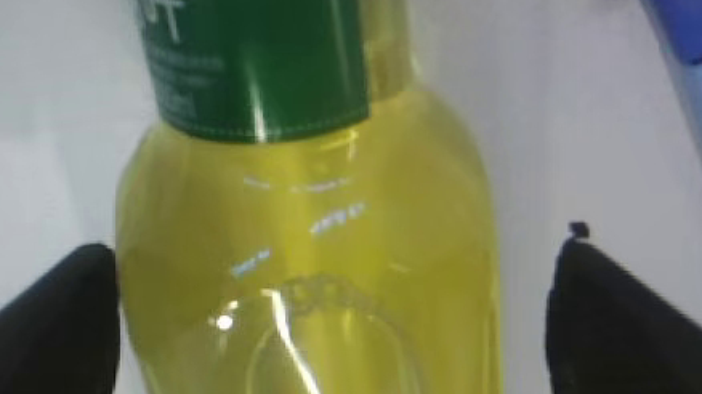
From the camera, how far is the bottle at x=308, y=268? Reply in plain English.
Maybe 10.8 centimeters.
To center the bottle at x=308, y=268 on the gripper's axis, what sideways and vertical motion is required? Reply in plain English.
About 0.5 centimeters to the left and 1.4 centimeters up.
